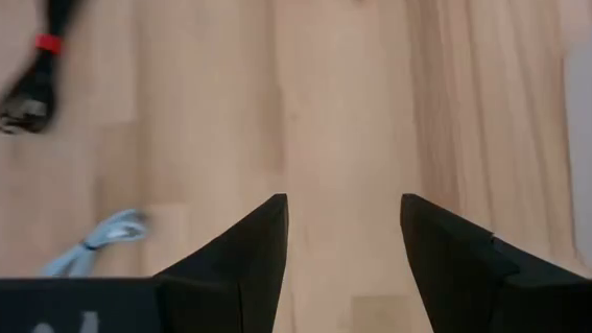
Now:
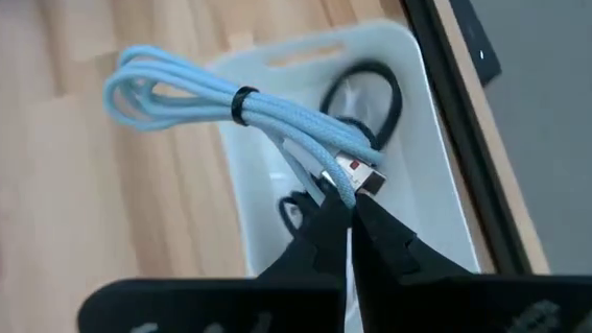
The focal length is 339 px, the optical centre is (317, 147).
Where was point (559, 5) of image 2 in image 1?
out of view
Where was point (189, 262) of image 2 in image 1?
[478, 190]
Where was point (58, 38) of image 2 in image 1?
out of view
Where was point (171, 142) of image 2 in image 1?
[471, 60]
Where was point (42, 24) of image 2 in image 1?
out of view
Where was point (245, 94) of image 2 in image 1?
moved
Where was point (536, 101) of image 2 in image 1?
out of view
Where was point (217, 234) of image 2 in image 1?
[512, 165]
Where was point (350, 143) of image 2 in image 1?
out of view
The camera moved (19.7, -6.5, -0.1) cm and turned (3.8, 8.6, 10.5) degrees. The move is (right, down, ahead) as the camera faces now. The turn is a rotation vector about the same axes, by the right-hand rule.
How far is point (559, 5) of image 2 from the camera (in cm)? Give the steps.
Match in image 1: out of view, so can't triangulate
Depth by eye ≈ 109.4 cm
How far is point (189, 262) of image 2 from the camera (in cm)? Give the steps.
Match in image 1: (478, 190)
Lens distortion: small
Corrected for the turn = (478, 190) rotated by (-3.8, -8.6, -10.5) degrees = (427, 186)
Shift in x = 427 − 189 = 238 px
Pixels from centre = 427 − 317 = 110 px
Depth = (focal length × move right − pixels from centre × move ahead) ÷ shift = (339 × 19.7 − 110 × (-0.1)) ÷ 238 = (6678.3 − (-11)) ÷ 238 = 6689.3 ÷ 238 = 28.1 cm
